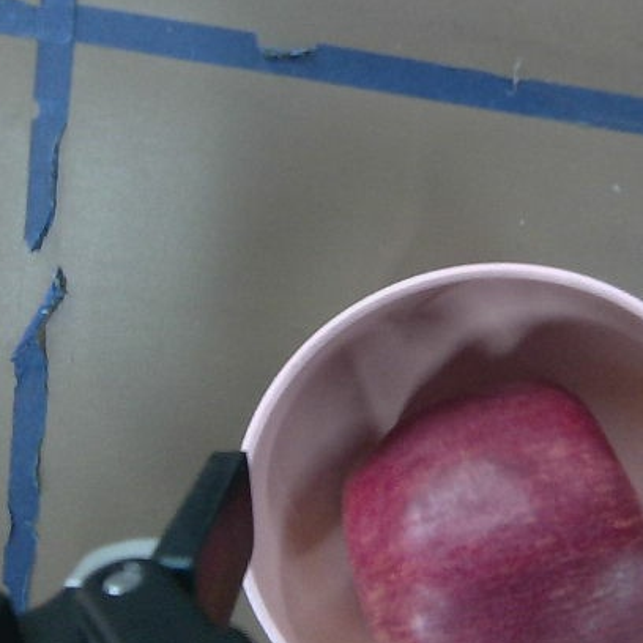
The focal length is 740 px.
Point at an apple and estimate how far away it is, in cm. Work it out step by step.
Position in the image: (503, 552)
Endpoints: (357, 590), (642, 510)
Apparent span = sqrt((642 - 357)^2 + (590 - 510)^2) = 296 px
Physical span ≈ 6.5 cm
Depth = focal length * physical span / apparent span = 740 * 6.5 / 296 = 16.2 cm
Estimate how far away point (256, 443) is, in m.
0.168
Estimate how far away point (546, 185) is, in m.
0.209
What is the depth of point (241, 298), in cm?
21.5
